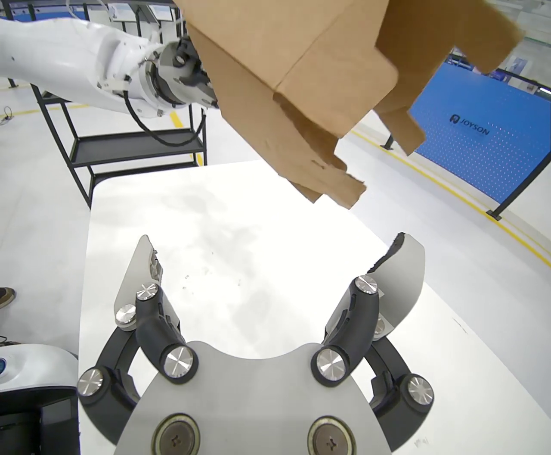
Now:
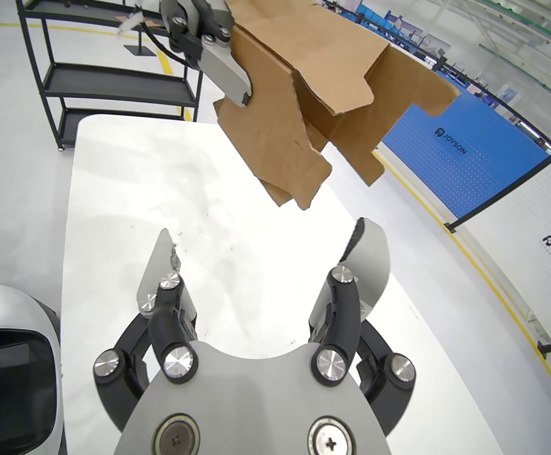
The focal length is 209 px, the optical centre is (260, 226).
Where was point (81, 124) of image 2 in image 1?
[96, 189]
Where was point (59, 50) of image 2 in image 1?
[81, 126]
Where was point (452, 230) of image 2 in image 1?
[497, 217]
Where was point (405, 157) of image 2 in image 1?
[424, 151]
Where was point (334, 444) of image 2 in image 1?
on the gripper
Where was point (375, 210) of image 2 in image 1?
[404, 212]
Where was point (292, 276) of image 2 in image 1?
[307, 303]
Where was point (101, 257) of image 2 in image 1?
[113, 310]
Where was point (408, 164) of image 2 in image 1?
[429, 158]
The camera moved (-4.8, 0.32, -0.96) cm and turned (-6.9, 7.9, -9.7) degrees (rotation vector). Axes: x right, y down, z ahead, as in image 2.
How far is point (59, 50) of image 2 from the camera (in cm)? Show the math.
Same point in image 1: (81, 126)
Lens distortion: too large to triangulate
Estimated depth ≈ 166.3 cm
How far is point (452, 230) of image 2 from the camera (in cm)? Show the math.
Same point in image 1: (497, 217)
Lens distortion: too large to triangulate
Estimated depth ≈ 219.0 cm
